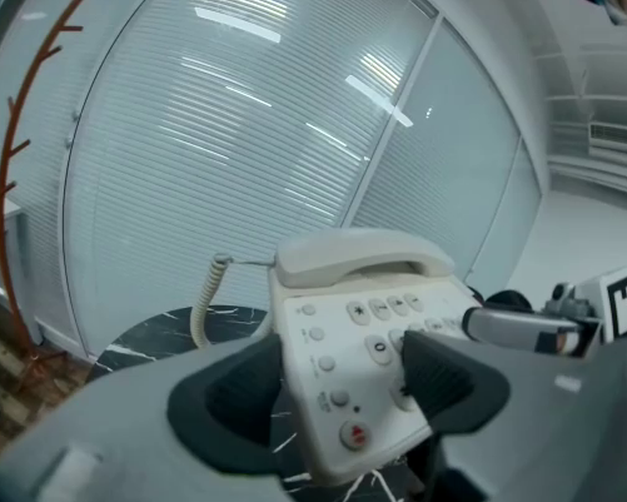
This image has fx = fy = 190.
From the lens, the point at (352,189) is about 73.2 centimeters away.
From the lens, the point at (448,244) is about 101.1 centimeters away.
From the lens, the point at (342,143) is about 65.8 centimeters away.
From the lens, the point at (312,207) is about 72.4 centimeters away.
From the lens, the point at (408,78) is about 59.1 centimeters away.
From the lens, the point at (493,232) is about 114.3 centimeters away.
